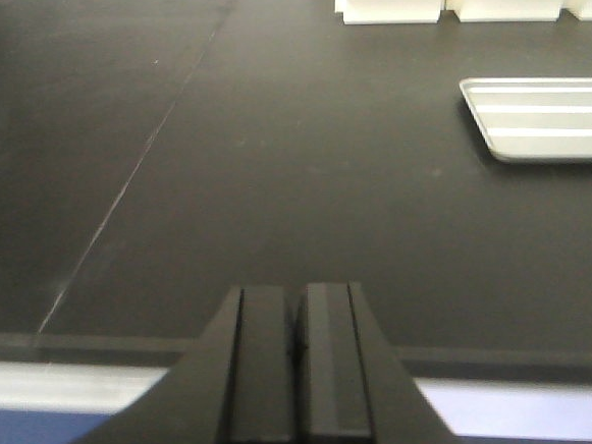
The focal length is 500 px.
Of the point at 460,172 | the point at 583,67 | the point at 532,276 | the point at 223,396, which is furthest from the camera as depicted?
the point at 583,67

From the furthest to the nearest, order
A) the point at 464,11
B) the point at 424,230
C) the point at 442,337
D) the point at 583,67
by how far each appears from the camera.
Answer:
1. the point at 464,11
2. the point at 583,67
3. the point at 424,230
4. the point at 442,337

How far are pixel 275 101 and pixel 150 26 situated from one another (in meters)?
0.315

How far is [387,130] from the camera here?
1.465 ft

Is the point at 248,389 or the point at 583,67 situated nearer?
the point at 248,389

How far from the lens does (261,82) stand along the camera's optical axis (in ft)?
1.757

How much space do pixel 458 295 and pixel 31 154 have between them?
1.157 ft

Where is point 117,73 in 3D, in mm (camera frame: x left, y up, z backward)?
(199, 166, -557)

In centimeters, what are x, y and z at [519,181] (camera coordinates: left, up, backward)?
(-16.8, 3.0, -38.1)

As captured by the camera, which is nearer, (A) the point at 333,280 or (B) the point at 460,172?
(A) the point at 333,280

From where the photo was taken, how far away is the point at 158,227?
1.140 feet

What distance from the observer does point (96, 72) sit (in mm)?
559

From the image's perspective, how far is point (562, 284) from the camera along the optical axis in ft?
0.993

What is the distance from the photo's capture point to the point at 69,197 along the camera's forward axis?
14.79 inches

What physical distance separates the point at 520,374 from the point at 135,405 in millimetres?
236

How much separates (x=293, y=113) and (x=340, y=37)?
22.4 centimetres

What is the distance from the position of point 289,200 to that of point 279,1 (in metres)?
0.539

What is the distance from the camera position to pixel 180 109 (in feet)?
1.598

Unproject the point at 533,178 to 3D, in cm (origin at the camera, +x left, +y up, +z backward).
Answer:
(-18.0, 3.3, -38.4)

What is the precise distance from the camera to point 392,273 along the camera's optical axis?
31.1cm

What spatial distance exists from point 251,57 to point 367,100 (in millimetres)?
177

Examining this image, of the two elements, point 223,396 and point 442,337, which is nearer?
point 223,396

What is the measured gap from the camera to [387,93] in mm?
507
